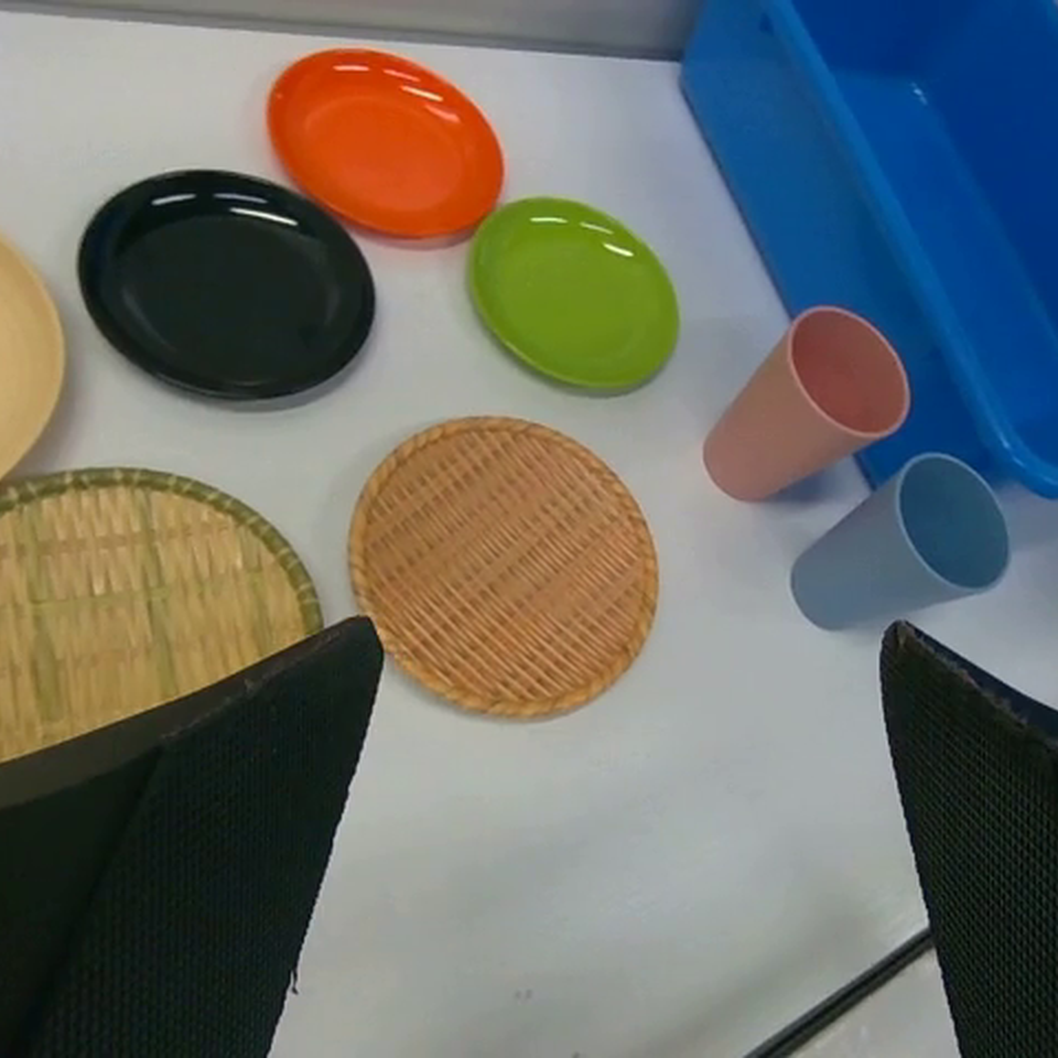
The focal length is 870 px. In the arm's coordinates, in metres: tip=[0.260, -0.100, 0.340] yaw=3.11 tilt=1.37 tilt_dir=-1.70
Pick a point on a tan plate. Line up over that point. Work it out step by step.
Tan plate: at (505, 567)
Where the gripper would land: (359, 845)
Gap right in the image ≈ 0.054 m
Gap up in the image ≈ 0.153 m
Image right, in the arm's axes = (cos(yaw), sin(yaw)) = (cos(3.11), sin(3.11)) = (-1.000, 0.032)
Image up, in the arm's axes = (-sin(yaw), cos(yaw)) = (-0.032, -1.000)
Move = gap right * image right + gap up * image up = 0.054 * (-1.000, 0.032) + 0.153 * (-0.032, -1.000) = (-0.059, -0.151) m
Target = tip + move = (0.260, -0.100) + (-0.059, -0.151) = (0.201, -0.251) m
Length of the move = sqrt((-0.059)^2 + (-0.151)^2) = 0.162 m
Already lined up (within 0.02 m)? 0.162 >= 0.02, so no
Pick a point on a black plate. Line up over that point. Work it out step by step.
Black plate: at (221, 281)
Where the gripper would land: (359, 845)
Gap right in the image ≈ -0.125 m
Gap up in the image ≈ 0.291 m
Image right, in the arm's axes = (cos(yaw), sin(yaw)) = (cos(3.11), sin(3.11)) = (-1.000, 0.032)
Image up, in the arm's axes = (-sin(yaw), cos(yaw)) = (-0.032, -1.000)
Move = gap right * image right + gap up * image up = -0.125 * (-1.000, 0.032) + 0.291 * (-0.032, -1.000) = (0.116, -0.295) m
Target = tip + move = (0.260, -0.100) + (0.116, -0.295) = (0.376, -0.395) m
Length of the move = sqrt(0.116^2 + (-0.295)^2) = 0.317 m
Already lined up (within 0.02 m)? 0.317 >= 0.02, so no
